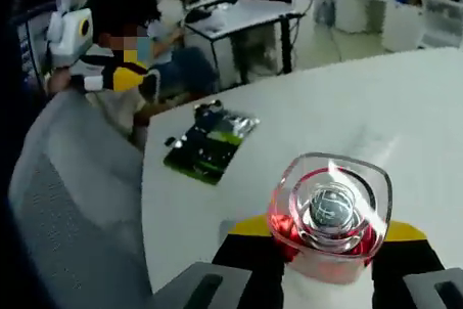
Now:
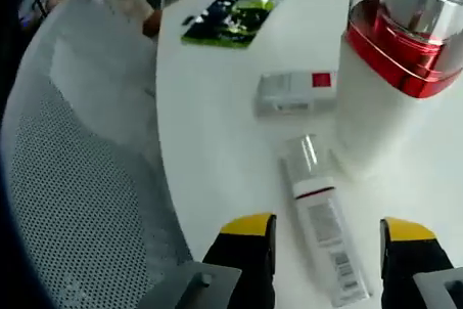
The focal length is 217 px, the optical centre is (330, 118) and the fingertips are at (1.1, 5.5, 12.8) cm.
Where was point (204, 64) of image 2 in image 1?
[181, 193]
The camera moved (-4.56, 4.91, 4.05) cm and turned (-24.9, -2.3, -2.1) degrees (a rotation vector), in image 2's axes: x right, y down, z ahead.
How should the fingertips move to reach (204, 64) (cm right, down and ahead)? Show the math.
Same point in image 1: (181, 193)
Lens distortion: too large to triangulate
Estimated depth ~ 21.7 cm
Right of the camera ~ -14.7 cm
Down from the camera ~ -6.2 cm
Offset = (right, down, depth) - fingertips = (-14.7, -6.2, 21.7) - (1.1, 5.5, 12.8) = (-15.8, -11.7, 8.9) cm
Between the fingers? no
